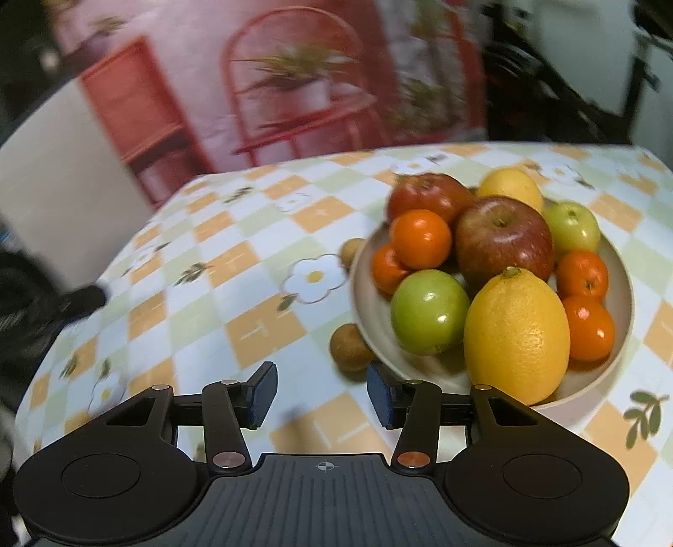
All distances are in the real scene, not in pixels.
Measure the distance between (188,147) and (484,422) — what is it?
854mm

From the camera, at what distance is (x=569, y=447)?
4.8 cm

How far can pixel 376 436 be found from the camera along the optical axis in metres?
0.155

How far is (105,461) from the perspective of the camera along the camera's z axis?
1.83 inches

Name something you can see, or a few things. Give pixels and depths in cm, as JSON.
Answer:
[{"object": "bowl", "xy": [370, 320], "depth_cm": 18.6}, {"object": "green apple", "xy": [429, 312], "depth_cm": 14.8}, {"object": "large lemon", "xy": [516, 335], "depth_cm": 10.7}, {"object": "big dark red apple", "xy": [503, 240], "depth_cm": 14.0}]

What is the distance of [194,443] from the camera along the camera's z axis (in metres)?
0.180

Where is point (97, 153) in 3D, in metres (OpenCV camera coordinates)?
(-0.787, -0.491, 0.808)

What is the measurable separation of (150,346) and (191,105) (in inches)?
26.40

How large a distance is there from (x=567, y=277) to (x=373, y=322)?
12.4 centimetres

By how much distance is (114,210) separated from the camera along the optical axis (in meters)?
0.955

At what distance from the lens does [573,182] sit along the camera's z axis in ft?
0.794

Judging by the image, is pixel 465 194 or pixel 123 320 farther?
pixel 123 320

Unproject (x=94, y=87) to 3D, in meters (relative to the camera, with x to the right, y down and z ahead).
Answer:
(-0.565, -0.511, 0.487)

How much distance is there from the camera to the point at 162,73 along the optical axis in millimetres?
554

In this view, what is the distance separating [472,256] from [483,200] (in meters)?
0.038

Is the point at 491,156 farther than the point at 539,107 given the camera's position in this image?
No

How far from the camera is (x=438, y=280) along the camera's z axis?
0.155m
